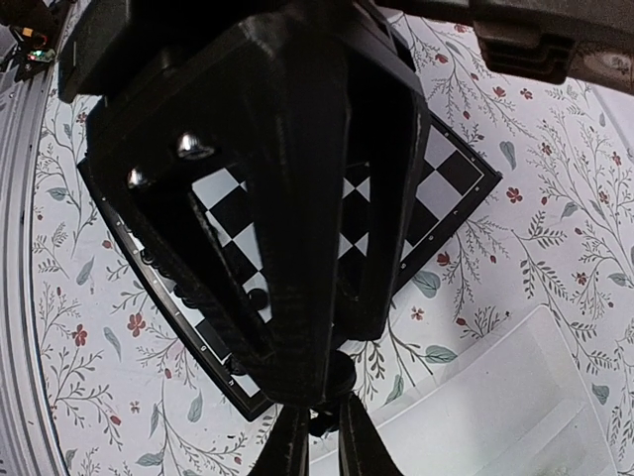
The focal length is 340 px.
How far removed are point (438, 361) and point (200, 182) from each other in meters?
0.234

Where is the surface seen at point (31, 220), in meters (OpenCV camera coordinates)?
(-0.303, -0.016, 0.267)

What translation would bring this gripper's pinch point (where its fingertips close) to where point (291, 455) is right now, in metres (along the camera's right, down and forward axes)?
(-0.007, -0.005, -0.031)

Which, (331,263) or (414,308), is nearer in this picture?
(331,263)

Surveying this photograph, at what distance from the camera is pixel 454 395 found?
0.749ft

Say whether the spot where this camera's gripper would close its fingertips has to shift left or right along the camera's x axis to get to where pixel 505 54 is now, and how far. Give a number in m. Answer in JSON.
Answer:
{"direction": "right", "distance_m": 0.035}

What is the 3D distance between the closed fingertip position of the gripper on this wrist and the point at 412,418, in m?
0.171

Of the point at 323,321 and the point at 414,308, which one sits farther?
the point at 414,308

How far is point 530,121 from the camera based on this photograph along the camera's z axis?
0.303 m

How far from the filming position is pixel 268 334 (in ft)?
0.262

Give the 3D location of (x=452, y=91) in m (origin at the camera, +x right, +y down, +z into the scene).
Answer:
(0.138, -0.148, 0.309)

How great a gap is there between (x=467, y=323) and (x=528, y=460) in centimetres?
14.2

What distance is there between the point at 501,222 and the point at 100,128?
11.62 inches

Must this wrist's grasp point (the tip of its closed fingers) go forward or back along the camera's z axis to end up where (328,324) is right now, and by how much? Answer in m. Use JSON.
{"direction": "back", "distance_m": 0.026}

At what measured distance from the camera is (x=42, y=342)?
233 mm

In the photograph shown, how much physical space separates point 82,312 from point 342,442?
27.6cm

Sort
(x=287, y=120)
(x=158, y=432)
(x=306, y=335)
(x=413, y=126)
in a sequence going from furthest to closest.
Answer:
(x=158, y=432), (x=413, y=126), (x=306, y=335), (x=287, y=120)

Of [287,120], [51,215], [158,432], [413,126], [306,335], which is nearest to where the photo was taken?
[287,120]

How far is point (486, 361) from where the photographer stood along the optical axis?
235mm

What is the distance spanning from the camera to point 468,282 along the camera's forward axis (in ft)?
0.835

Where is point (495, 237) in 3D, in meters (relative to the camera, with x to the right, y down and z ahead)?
(0.153, 0.001, 0.265)

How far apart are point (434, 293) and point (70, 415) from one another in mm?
334

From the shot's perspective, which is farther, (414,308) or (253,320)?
(414,308)

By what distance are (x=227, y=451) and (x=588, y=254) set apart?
1.216 ft

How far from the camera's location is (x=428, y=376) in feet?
0.767

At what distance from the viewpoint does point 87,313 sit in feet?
0.798

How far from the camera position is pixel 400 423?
0.223m
